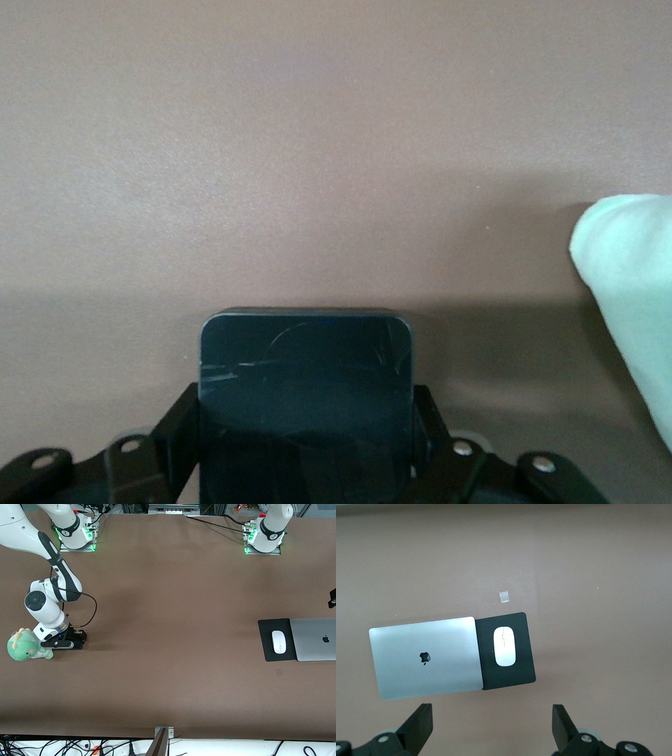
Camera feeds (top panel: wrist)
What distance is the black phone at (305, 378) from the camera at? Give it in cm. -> 13.8 cm.
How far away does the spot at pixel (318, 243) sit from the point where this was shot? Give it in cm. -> 15.8 cm.
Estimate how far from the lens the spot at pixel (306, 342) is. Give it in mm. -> 138 mm.
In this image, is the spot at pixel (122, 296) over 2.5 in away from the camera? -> Yes.
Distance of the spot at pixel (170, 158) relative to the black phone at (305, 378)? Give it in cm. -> 9.9 cm.
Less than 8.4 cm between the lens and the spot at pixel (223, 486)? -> No.
